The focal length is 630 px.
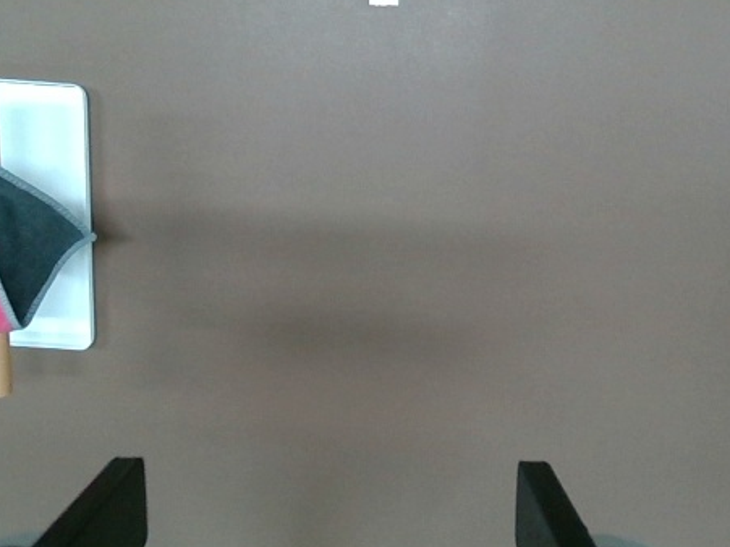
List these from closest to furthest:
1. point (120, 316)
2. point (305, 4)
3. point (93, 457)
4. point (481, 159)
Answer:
point (305, 4)
point (481, 159)
point (120, 316)
point (93, 457)

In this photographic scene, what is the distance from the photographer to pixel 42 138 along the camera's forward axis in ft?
1.76

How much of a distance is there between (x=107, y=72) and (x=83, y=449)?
36.1 cm

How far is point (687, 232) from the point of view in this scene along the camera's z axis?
22.24 inches

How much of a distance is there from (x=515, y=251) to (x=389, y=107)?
0.567ft

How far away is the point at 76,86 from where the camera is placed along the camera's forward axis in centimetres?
52.4

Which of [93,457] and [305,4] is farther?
[93,457]

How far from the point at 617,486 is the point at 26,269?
0.58m

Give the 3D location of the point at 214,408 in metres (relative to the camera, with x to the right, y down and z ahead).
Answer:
(-0.144, 0.129, 0.612)

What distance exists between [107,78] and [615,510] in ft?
2.09

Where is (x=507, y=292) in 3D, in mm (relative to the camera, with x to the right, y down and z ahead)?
(132, 16, 580)

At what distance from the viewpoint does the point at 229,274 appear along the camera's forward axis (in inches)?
22.65

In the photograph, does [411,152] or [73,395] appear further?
[73,395]

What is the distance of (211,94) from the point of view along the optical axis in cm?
53.2

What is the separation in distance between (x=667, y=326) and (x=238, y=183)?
1.376 feet

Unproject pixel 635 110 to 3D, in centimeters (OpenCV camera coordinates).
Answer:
(23.6, -14.2, 53.5)

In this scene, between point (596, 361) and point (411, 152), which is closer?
point (411, 152)

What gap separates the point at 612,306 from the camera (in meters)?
0.58

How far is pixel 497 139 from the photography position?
0.54 meters

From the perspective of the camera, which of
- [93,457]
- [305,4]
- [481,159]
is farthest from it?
[93,457]

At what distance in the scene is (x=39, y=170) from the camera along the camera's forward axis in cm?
54.5

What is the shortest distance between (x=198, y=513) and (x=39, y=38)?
469 millimetres

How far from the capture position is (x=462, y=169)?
549mm
